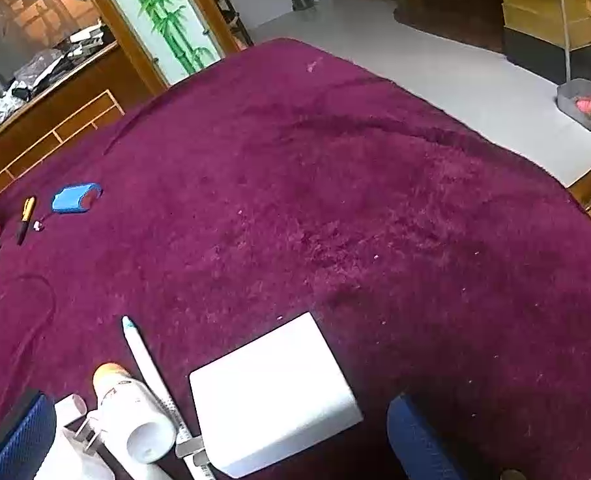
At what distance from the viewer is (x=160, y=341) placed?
0.701 ft

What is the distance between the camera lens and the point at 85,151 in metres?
0.540

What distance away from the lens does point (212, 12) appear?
1050 millimetres

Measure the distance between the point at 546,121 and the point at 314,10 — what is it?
3148mm

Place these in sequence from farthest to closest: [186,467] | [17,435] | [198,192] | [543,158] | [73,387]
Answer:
[543,158] > [198,192] > [73,387] > [186,467] > [17,435]

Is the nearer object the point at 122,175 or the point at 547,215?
the point at 547,215

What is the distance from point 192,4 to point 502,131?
122.4 centimetres

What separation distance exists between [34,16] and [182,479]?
1.403 metres

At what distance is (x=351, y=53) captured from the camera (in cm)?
246.6

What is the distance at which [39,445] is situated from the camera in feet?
0.256

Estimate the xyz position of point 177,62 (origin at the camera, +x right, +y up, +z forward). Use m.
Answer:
(-0.369, 0.602, 1.208)

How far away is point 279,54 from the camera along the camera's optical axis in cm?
51.2

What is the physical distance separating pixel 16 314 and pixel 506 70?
2.199 meters

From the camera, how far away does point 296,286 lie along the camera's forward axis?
210mm

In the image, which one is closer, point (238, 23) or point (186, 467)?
point (186, 467)

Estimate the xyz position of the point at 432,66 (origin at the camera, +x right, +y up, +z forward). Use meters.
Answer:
(0.785, 0.953, 1.983)

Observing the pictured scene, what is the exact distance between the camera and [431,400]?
5.55 inches

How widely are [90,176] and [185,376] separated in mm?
369

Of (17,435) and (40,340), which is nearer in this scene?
(17,435)

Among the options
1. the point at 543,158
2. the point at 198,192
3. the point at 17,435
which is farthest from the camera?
the point at 543,158

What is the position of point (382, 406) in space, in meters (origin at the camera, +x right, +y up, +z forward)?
(0.036, -0.064, 0.146)

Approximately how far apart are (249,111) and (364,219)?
23.0 cm

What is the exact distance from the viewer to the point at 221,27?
1.092 metres
